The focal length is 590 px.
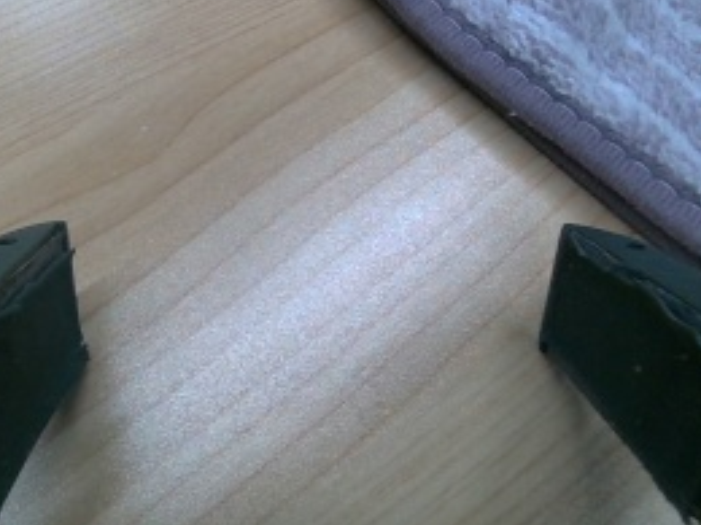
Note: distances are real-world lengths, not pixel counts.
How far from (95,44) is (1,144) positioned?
32 mm

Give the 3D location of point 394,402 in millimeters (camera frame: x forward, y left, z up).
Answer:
(102, -7, -24)

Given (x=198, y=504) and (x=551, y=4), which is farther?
(x=551, y=4)

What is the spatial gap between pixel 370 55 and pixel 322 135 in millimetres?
26

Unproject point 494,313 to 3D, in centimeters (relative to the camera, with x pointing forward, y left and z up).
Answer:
(11.2, -2.6, -0.9)

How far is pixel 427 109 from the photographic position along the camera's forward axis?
131 mm

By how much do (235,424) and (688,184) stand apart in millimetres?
99

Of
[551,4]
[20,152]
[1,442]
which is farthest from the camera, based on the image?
[551,4]

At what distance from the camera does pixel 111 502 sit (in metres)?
0.088

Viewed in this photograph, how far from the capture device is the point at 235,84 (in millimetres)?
127

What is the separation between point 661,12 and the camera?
0.481 ft

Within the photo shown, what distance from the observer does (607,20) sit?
14.1 cm

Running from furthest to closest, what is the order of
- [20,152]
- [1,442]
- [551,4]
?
[551,4] → [20,152] → [1,442]

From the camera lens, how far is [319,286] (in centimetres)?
10.9

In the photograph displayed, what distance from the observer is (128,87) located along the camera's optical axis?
0.402 ft

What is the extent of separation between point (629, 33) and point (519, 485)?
4.10 inches

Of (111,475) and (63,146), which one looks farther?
(63,146)

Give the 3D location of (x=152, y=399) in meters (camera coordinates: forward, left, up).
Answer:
(0.096, 0.034, -0.023)

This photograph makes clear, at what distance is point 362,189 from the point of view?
0.392 feet

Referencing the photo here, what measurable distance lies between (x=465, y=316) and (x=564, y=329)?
1.8 centimetres

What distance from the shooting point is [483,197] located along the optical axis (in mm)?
123

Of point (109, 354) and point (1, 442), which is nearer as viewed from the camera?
point (1, 442)

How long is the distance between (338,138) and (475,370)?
0.178 ft
